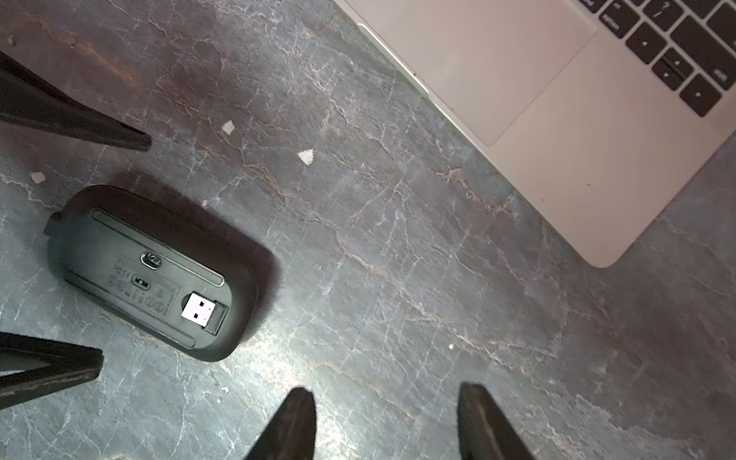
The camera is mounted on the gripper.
the black mouse at pixel column 128, row 266 z-depth = 19.8 centimetres
the black mouse at pixel column 128, row 266 / the laptop at pixel column 462, row 8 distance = 21.6 centimetres
distance camera to the wireless mouse receiver at pixel column 204, row 312 = 19.6 centimetres
viewer distance to the spot at column 166, row 64 = 22.1 centimetres
distance from the wireless mouse receiver at pixel column 204, row 312 to the spot at column 417, row 323 = 11.0 centimetres
